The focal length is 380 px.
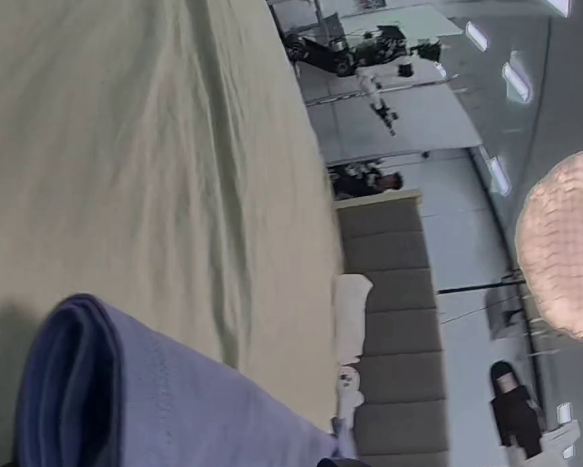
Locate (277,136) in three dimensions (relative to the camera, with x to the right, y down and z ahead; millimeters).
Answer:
(-16, -146, 568)

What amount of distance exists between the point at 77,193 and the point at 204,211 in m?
0.119

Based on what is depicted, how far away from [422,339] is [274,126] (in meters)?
0.977

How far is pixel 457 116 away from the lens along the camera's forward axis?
3.295 metres

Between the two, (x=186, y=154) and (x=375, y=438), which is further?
(x=375, y=438)

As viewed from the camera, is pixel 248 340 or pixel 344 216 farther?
pixel 344 216

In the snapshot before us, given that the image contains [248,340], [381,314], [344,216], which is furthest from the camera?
[344,216]

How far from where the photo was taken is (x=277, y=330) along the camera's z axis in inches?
15.30

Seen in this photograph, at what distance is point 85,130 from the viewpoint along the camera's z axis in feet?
0.440

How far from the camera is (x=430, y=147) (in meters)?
3.107

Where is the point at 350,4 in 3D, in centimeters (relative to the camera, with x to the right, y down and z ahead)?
(109.8, -354.0, 535.6)

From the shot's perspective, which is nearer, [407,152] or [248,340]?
[248,340]

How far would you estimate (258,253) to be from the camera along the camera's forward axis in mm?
359

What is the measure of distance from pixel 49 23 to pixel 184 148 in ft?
0.389

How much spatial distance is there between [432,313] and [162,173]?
126.8cm

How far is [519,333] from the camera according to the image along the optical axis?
21.003ft

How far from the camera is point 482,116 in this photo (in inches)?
337.34

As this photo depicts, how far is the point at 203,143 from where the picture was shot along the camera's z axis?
0.262 meters

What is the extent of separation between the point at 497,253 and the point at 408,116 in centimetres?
540.3

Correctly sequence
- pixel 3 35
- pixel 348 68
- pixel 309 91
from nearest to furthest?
1. pixel 3 35
2. pixel 348 68
3. pixel 309 91

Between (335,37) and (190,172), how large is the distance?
2942mm

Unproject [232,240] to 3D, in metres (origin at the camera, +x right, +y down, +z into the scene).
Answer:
(-0.044, 0.005, 0.287)

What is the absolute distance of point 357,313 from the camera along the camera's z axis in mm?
975
